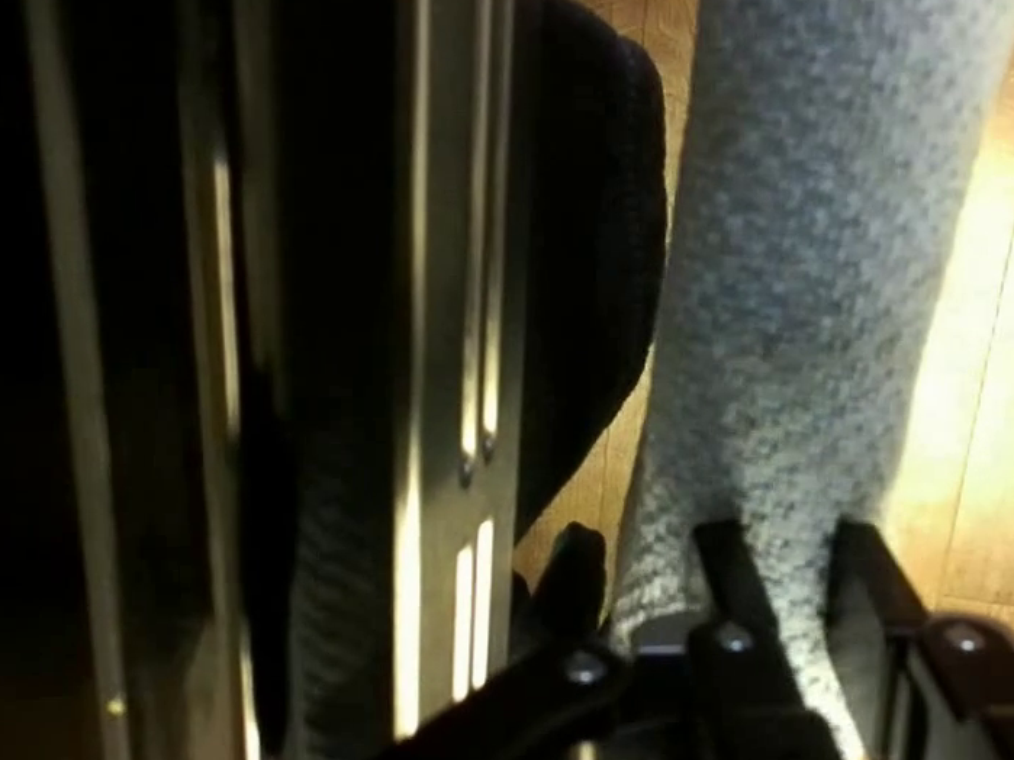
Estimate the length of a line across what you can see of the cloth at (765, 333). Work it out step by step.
Actual span ≈ 4.0 cm
Endpoints: (659, 310), (916, 367)
Span in pixels = √((916 − 659)² + (367 − 310)²) = 263 px
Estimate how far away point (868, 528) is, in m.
0.165
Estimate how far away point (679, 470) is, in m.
0.171
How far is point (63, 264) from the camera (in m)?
0.104
